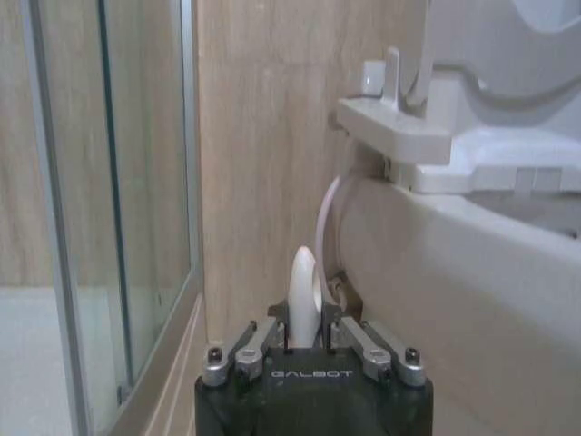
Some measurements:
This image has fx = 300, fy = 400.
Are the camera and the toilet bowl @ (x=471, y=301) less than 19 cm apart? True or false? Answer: false
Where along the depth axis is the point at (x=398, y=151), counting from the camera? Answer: ~31.0 cm
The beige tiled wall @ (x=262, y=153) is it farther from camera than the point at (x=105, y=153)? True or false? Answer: true
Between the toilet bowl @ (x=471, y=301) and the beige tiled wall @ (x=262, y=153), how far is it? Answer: ~52.0 cm
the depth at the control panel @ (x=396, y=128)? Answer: ~31.9 cm
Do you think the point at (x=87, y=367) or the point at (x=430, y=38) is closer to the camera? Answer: the point at (x=87, y=367)
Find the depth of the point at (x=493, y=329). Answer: ~28.6 cm
